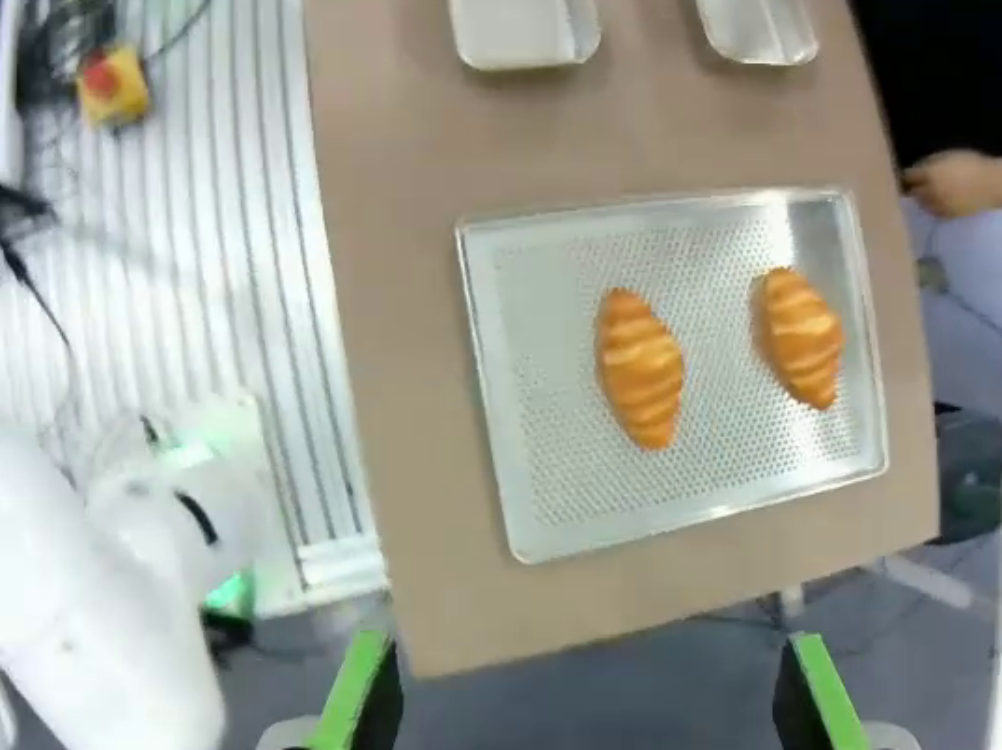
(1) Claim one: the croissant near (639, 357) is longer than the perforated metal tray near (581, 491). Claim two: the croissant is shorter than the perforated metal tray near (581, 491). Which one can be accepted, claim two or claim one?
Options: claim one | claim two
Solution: claim two
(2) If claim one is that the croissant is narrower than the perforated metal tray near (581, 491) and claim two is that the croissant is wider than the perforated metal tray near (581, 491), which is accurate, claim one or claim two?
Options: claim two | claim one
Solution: claim one
